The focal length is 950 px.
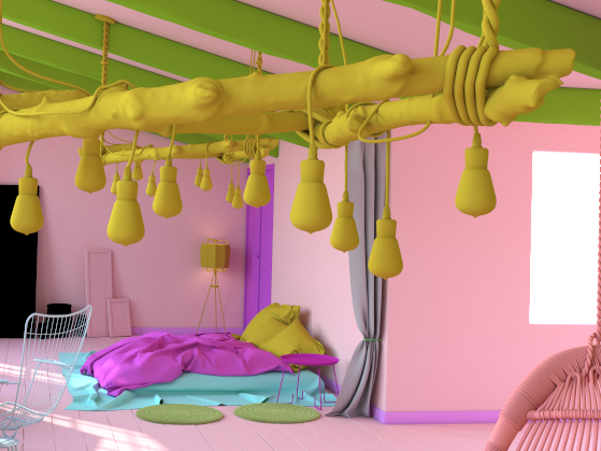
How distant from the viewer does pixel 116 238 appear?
8.19ft

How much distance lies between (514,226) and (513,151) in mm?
712

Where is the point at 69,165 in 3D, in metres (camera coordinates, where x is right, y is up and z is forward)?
(-3.44, 0.89, 13.95)

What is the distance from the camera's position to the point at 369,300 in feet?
29.4

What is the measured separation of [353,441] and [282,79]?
20.6 feet

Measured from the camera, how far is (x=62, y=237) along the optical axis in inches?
549

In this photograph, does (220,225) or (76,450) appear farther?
(220,225)

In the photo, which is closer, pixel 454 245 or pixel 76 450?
pixel 76 450

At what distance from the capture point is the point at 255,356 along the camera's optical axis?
10.3 m

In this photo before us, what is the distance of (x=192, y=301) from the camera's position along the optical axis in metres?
14.5

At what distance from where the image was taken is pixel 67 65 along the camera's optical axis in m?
10.3

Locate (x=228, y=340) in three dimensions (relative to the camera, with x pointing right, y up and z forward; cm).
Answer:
(-85, -135, 1120)

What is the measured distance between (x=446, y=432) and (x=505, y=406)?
21.2 feet

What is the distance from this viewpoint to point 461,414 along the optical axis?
9136 mm

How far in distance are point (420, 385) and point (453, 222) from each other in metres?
1.55

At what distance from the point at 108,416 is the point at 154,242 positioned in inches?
229

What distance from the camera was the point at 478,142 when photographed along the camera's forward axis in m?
2.46

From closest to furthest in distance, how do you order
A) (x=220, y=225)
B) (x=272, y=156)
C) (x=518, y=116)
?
1. (x=518, y=116)
2. (x=272, y=156)
3. (x=220, y=225)

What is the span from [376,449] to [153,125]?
6.03 metres

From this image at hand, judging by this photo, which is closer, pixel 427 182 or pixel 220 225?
pixel 427 182

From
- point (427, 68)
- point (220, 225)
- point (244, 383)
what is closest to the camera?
point (427, 68)

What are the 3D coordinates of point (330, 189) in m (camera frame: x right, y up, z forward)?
(0.33, 0.40, 10.66)

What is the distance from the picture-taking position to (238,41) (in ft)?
22.3
